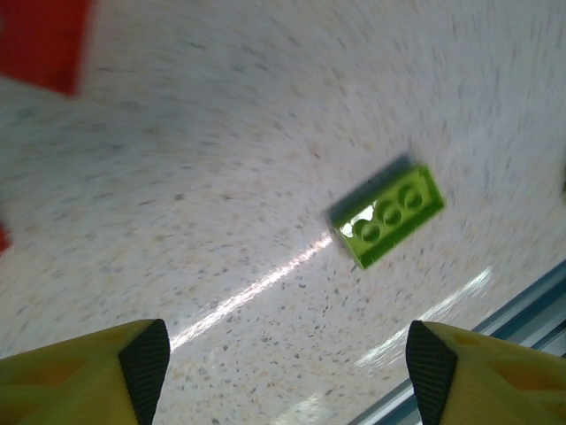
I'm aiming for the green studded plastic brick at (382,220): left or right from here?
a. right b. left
a. right
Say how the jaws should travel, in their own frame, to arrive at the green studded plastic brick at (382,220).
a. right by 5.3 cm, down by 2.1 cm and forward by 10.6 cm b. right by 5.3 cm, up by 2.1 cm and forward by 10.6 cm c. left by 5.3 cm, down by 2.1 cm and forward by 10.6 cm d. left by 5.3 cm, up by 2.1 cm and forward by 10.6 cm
a. right by 5.3 cm, down by 2.1 cm and forward by 10.6 cm
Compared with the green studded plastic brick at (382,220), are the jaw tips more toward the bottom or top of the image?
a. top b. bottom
b. bottom
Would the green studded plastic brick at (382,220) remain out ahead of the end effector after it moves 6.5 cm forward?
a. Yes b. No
a. Yes
